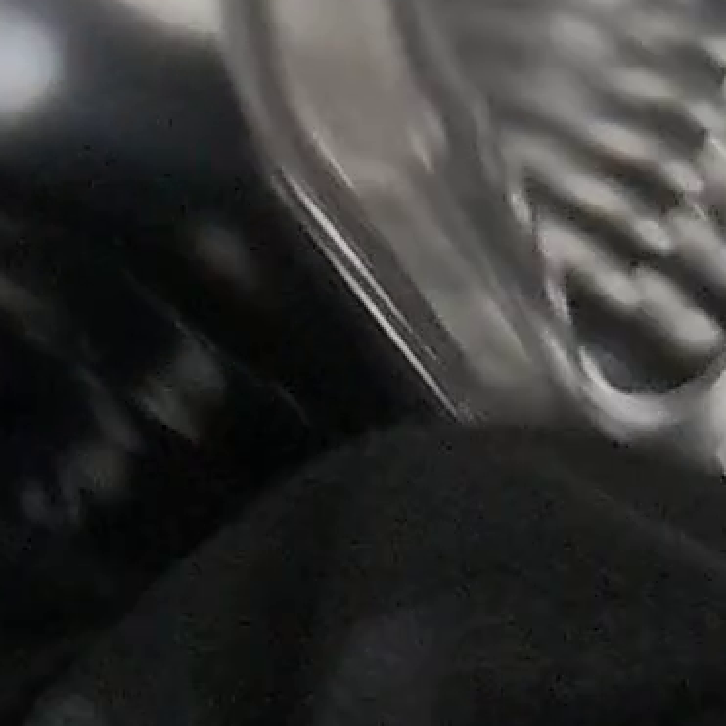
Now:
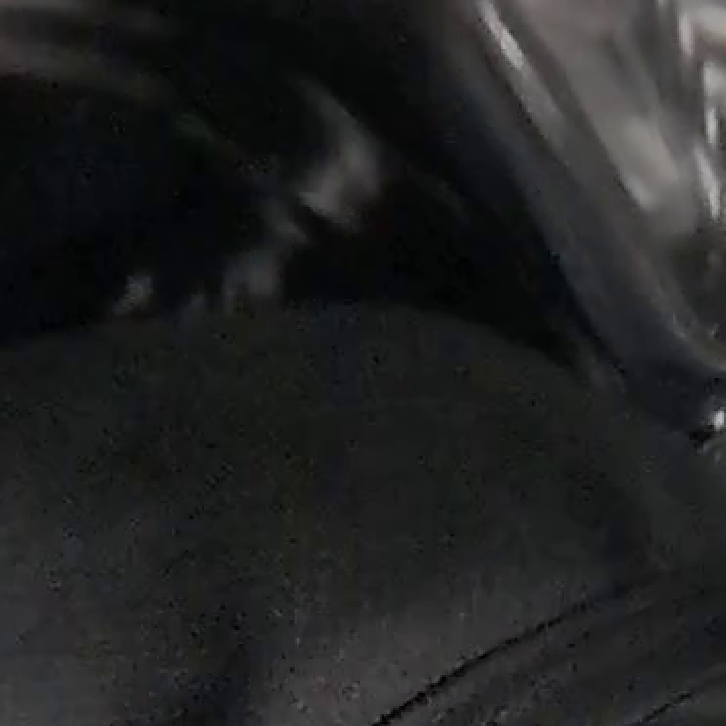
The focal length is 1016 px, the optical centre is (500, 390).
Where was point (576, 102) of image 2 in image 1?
[408, 283]
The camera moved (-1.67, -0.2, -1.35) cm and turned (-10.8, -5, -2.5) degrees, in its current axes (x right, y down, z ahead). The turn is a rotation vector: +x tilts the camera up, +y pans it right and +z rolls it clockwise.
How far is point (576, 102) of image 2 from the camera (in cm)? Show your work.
Same point in image 1: (408, 283)
Lens distortion: small
Corrected for the turn = (408, 283) rotated by (10.8, 5, 2.5) degrees = (505, 82)
Disparity in x = 505 - 576 = -71 px
Pixels from centre = 505 - 500 = 5 px
Depth = (focal length * move right - pixels from centre * move ahead) / disparity = (1016 * (-1.67) - 5 * (-1.35)) / (-71) = (-1696.72 - (-6.75)) / (-71) = -1689.97 / (-71) = 23.8 cm
